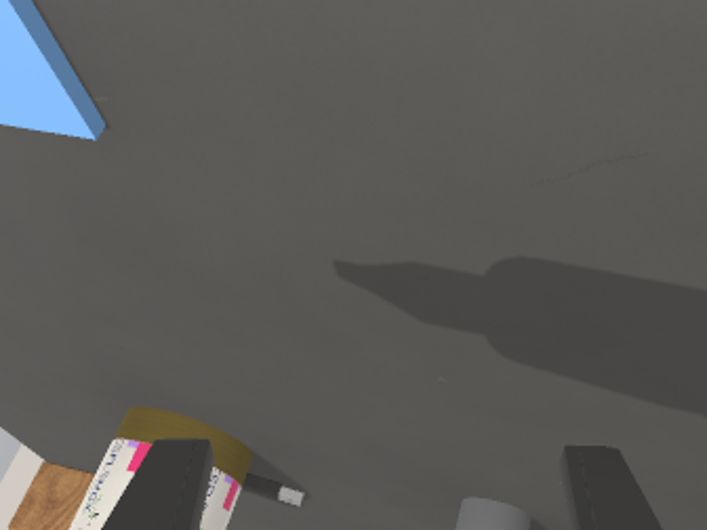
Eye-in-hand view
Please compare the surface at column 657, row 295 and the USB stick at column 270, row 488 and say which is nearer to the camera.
the surface at column 657, row 295
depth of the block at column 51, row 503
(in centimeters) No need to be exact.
around 51 cm
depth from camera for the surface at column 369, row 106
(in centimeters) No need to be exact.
around 11 cm
